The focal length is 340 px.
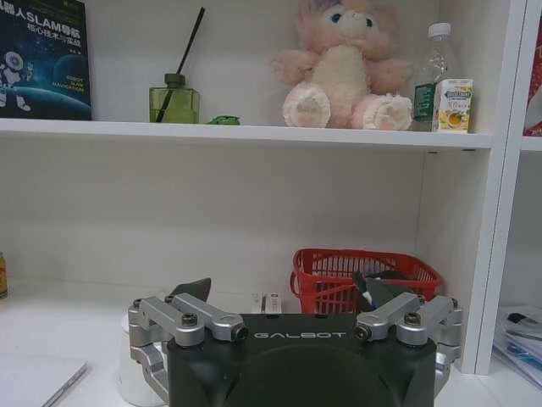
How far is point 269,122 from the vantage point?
69.6 centimetres

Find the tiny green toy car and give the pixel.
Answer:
(224,121)

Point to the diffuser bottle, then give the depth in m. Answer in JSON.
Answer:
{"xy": [174, 102], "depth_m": 0.665}

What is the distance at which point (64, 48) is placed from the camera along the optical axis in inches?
25.65

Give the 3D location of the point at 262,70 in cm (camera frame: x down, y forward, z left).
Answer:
(-28.3, 68.4, 1.9)

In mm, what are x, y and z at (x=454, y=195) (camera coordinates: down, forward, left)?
(-22, 546, -300)

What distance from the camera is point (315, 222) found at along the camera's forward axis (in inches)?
28.22

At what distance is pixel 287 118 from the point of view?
50.1cm

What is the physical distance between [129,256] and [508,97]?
76.0cm

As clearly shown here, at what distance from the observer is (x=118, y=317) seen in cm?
52.6

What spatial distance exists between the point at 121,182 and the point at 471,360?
730 mm

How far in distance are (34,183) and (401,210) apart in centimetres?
81.8

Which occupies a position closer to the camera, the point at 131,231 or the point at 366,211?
the point at 366,211

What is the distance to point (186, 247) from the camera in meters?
0.75

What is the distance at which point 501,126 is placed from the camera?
1.444 ft

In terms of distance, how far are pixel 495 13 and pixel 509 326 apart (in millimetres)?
485

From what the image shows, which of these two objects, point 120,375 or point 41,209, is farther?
point 41,209

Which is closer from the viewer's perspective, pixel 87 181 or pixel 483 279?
pixel 483 279

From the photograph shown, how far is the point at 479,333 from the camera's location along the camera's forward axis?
0.48 metres
